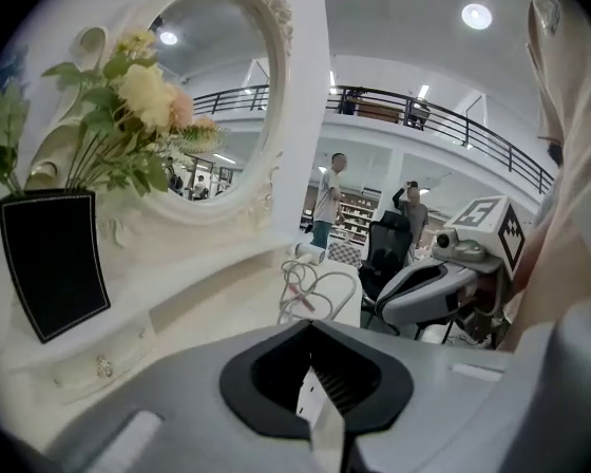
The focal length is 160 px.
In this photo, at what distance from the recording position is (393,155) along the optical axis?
2.411 m

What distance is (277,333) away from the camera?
0.088 meters

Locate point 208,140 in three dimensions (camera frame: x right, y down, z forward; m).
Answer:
(-0.127, -0.137, 0.198)

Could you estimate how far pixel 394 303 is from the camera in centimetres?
12.6

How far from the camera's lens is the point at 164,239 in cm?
26.7

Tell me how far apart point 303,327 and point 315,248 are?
0.567m

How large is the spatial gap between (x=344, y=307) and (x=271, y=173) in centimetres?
52.4

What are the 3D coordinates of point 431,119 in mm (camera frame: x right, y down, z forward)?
(2691, -2446, 2150)

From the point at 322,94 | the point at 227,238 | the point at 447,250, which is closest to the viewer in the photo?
the point at 447,250

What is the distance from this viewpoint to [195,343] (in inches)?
7.93

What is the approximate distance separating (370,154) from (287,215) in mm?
3082

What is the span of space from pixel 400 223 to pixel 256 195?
1.572m

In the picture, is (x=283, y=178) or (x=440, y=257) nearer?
(x=440, y=257)

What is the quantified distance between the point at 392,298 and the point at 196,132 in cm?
30.9

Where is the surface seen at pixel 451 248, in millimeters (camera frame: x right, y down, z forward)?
(186, 13, 140)

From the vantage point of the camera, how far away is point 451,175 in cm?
233.5

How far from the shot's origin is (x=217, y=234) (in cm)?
41.3

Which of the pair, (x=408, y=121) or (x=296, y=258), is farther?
(x=408, y=121)

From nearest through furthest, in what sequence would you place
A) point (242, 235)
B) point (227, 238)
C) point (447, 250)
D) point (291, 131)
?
point (447, 250) < point (227, 238) < point (242, 235) < point (291, 131)

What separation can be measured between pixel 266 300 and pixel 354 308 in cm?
23.0

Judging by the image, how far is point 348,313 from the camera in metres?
0.361

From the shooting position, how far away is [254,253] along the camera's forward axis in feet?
1.329

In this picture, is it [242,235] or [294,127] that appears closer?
[242,235]
